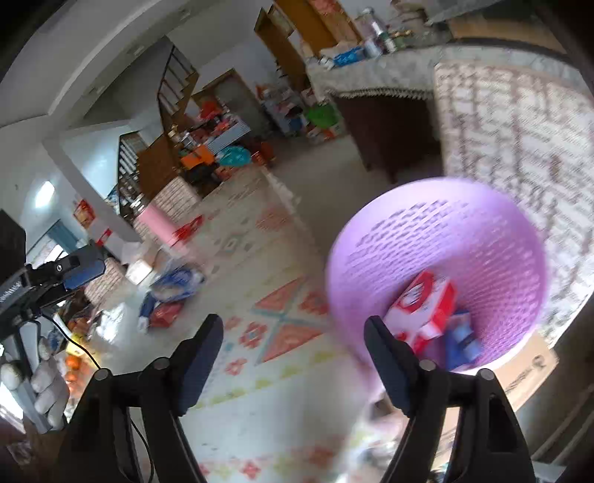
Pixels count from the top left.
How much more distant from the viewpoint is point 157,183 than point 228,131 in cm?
74 cm.
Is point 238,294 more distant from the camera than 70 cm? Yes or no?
No.
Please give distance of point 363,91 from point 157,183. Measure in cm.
368 cm.
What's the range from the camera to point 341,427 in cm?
13 cm.
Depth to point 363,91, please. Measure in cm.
94 cm.
